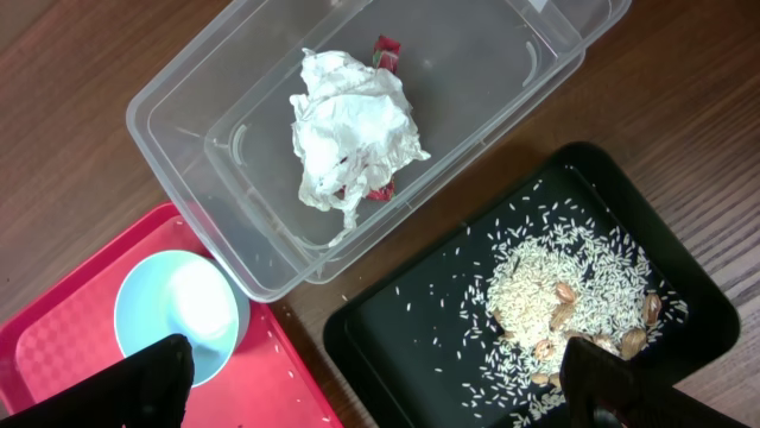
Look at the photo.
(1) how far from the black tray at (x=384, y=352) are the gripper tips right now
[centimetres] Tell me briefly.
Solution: My estimate: 27.1 cm.
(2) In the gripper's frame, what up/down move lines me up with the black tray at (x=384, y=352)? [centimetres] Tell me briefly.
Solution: It's 19.0 cm down in the gripper's frame.
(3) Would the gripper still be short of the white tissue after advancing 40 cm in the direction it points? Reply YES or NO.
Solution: NO
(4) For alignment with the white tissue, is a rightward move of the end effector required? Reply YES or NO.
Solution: NO
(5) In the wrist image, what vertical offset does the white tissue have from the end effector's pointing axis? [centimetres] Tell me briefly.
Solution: The white tissue is 0.3 cm up.
